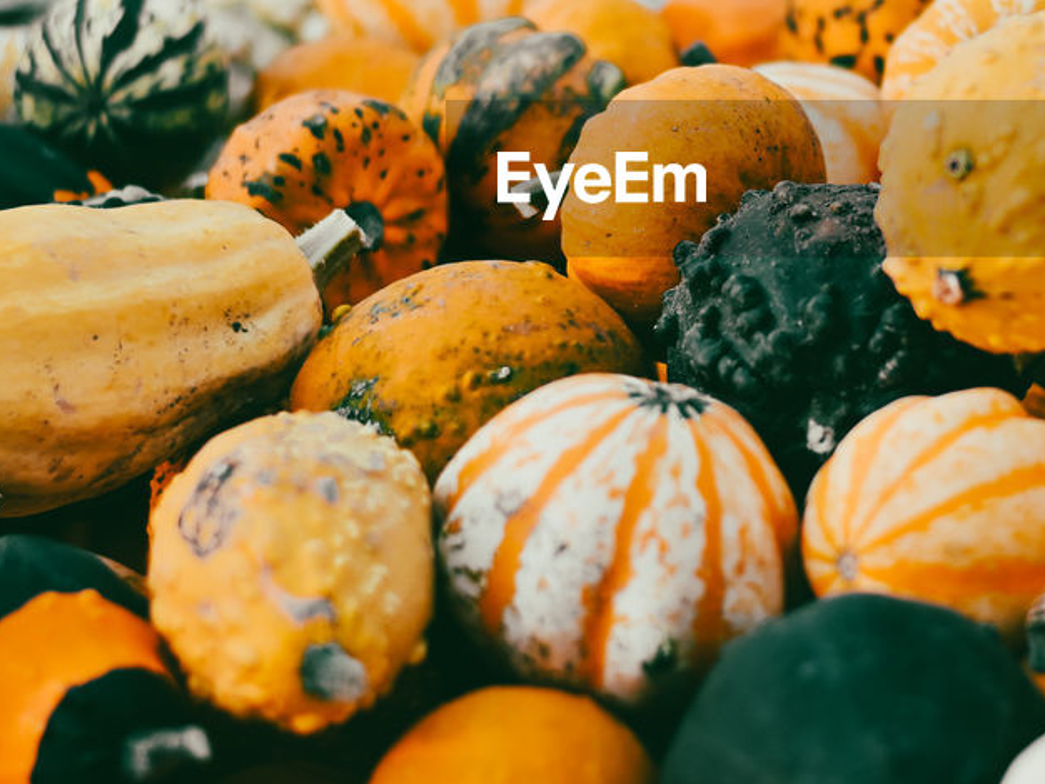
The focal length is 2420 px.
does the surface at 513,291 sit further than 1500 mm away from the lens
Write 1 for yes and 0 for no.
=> 0
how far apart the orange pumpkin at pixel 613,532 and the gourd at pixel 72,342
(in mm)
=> about 150 mm
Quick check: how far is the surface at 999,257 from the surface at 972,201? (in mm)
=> about 15 mm
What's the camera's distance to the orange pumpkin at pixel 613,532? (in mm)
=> about 571 mm
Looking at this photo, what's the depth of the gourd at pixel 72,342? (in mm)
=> about 608 mm
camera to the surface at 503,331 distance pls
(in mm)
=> about 636 mm
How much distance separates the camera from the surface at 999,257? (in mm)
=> about 568 mm
